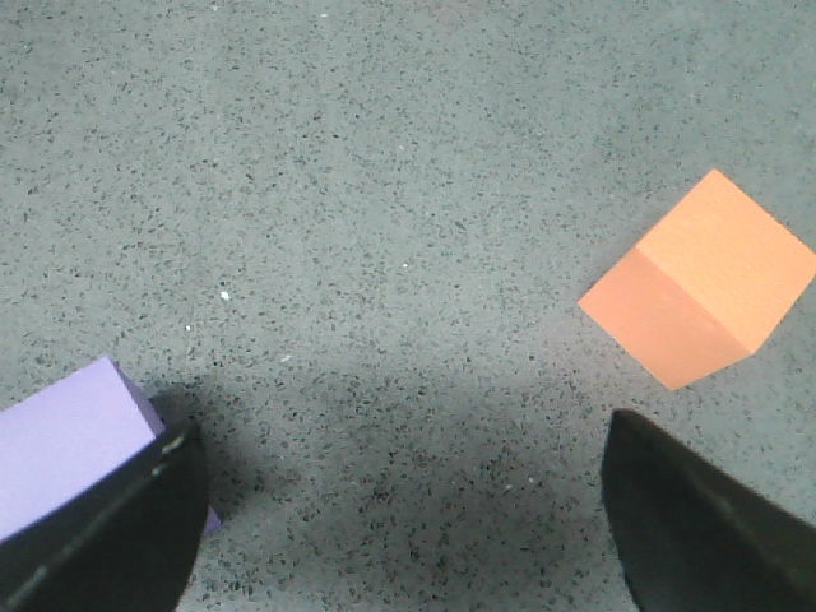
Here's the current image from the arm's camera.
To reach the block at column 69, row 434, the hand has to go left.
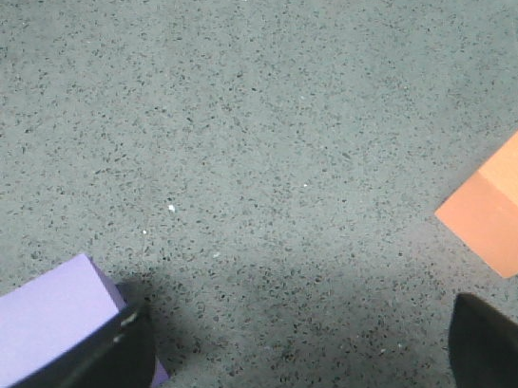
To reach the block at column 53, row 311, the hand has to go left.
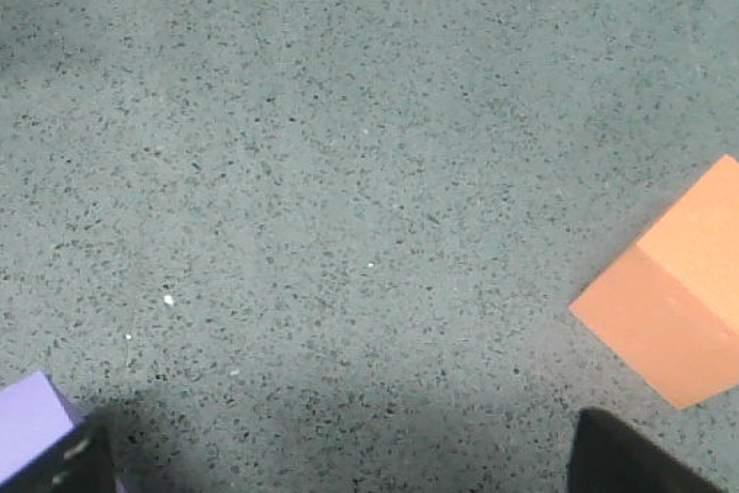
To reach the orange cube at column 703, row 305, the hand has to go right.
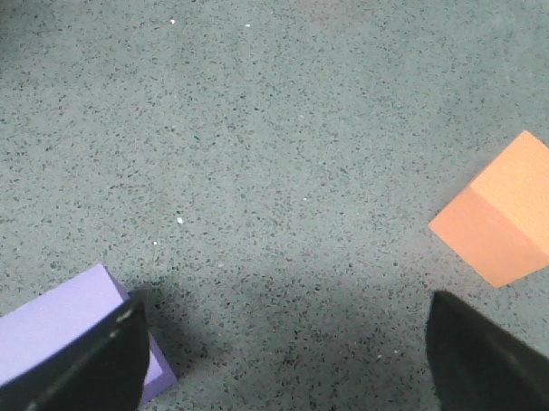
To reach the orange cube at column 512, row 222, the hand has to go right.
